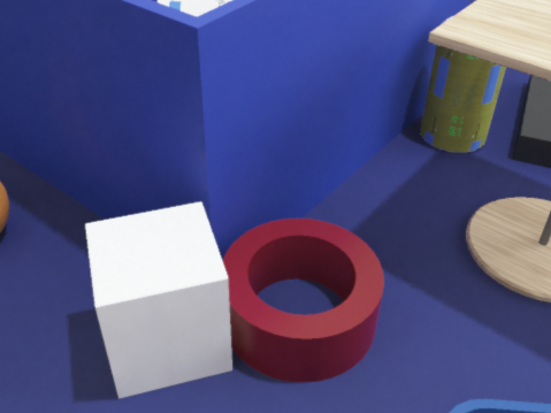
Now determine: the box located at [160, 298] or point [534, 130], which is farther from the camera? Reply in plain English.
Looks like point [534, 130].
Now determine: point [252, 255] or the can located at [459, 100], which is farther from the camera? Reply in plain English.
Looks like the can located at [459, 100].
Now determine: point [278, 107] or point [472, 102], which is farther from the camera? Reply in plain English.
Looks like point [472, 102].
Now determine: point [260, 232] or point [313, 183], which is farther from the camera? Reply in plain English.
Looks like point [313, 183].
depth from camera for point [403, 206]
Reply in plain English.
It's 57.0 centimetres away.
Determine the distance from the can located at [459, 100] to point [534, 130]. Reply in plain English.
I'd say 8.4 centimetres.
How much is the distance from the box located at [160, 298] to point [278, 107]? Reply in plain English.
Around 16.5 centimetres, point to point.
